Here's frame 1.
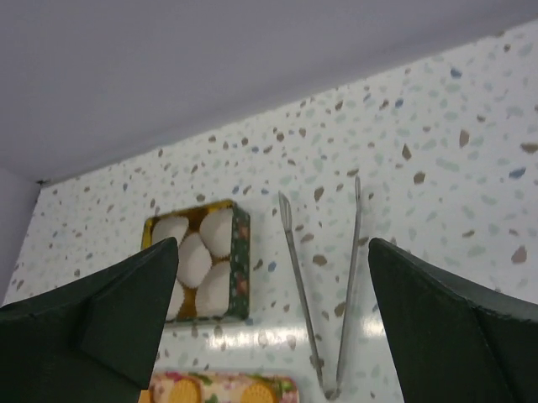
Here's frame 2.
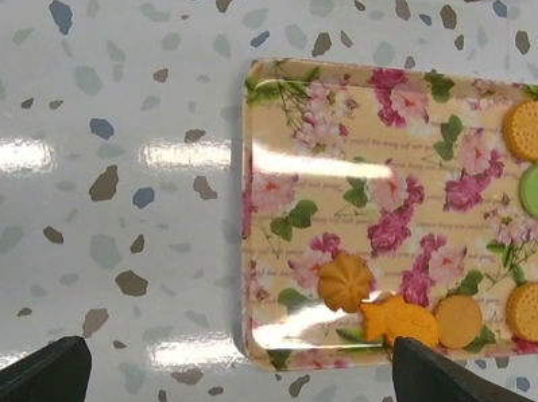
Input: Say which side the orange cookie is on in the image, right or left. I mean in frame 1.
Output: Left
